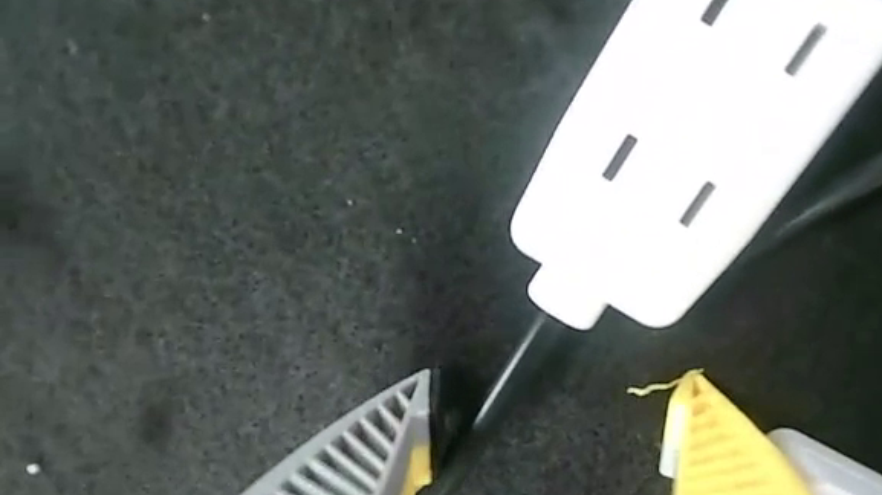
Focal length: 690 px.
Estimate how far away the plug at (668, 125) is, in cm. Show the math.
Physical size ≈ 3.0 cm
Endpoints: (588, 75), (782, 196)
Apparent size = √((782 - 588)² + (196 - 75)²) = 229 px
Distance from the camera = focal length × physical size / apparent size = 690 × 3.0 / 229 = 9.0 cm
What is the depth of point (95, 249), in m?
0.126
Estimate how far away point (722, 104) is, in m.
0.088
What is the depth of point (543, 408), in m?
0.122
